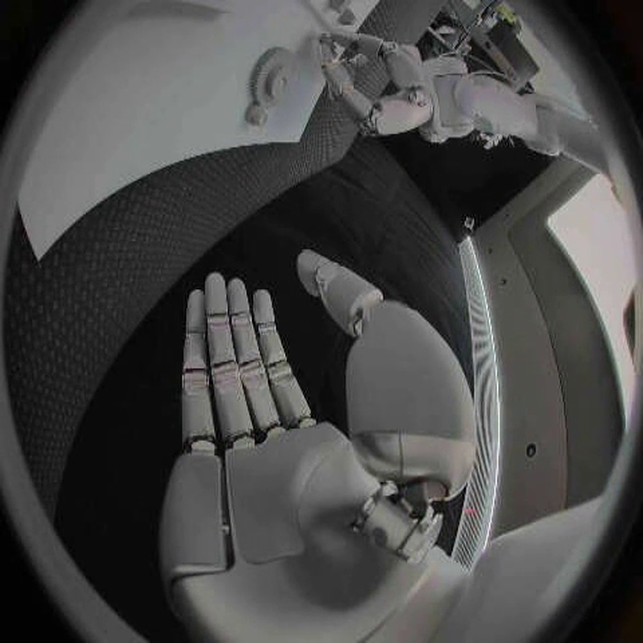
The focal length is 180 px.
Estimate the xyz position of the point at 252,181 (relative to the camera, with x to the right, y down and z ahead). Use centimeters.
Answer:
(-11.0, -19.0, 26.3)

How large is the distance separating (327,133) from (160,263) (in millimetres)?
438

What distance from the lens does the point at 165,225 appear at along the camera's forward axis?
15.4cm

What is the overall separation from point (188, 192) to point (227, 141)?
0.065 meters

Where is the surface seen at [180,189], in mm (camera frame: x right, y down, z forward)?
(-150, -115, 144)

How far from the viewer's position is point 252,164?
23.1 cm

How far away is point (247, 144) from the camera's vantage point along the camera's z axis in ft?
0.610

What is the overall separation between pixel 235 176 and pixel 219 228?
0.080 m

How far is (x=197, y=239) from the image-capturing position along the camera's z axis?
0.226 m

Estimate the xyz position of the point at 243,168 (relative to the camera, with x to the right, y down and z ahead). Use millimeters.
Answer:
(-109, -180, 218)

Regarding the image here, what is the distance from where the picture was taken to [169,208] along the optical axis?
0.145 meters

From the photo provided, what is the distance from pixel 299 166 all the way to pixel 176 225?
32.4 centimetres

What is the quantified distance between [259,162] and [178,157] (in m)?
0.158

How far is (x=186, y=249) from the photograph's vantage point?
21.7 cm

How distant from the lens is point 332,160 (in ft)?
1.780

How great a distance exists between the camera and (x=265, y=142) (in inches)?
8.53

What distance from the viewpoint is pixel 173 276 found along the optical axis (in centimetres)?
21.7
